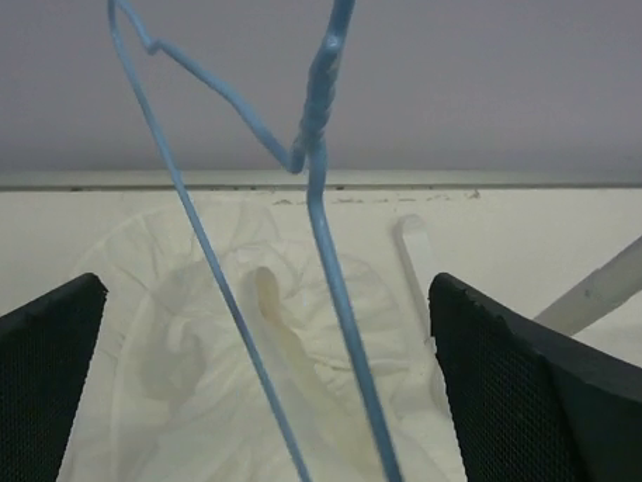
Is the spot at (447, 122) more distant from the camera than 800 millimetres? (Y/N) N
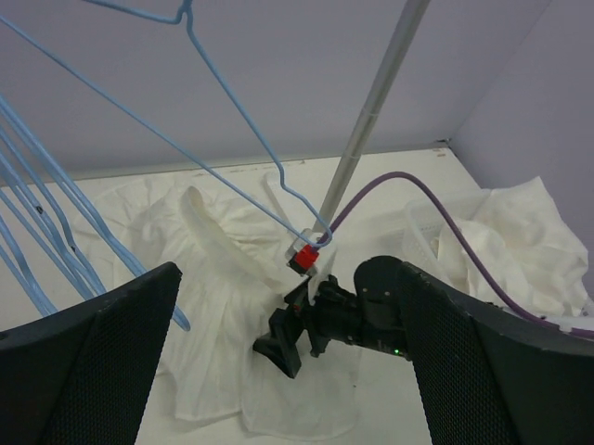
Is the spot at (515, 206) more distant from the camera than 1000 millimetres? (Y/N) N
